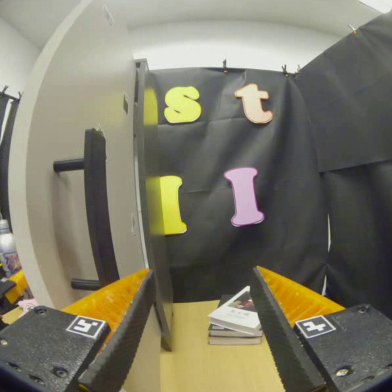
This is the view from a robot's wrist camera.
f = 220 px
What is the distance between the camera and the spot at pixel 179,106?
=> 97.9 centimeters, roughly.
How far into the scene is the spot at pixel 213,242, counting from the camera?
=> Maybe 94.3 centimeters.
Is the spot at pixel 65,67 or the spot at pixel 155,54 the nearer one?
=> The spot at pixel 65,67 is closest.
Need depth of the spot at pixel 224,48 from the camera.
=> Somewhere near 98.0 centimeters.
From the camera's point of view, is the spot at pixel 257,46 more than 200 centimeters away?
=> Nope
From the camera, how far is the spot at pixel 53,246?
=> The camera is 10.7 centimeters from the spot at pixel 53,246.
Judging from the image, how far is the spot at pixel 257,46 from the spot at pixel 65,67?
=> Straight line: 137.2 centimeters.
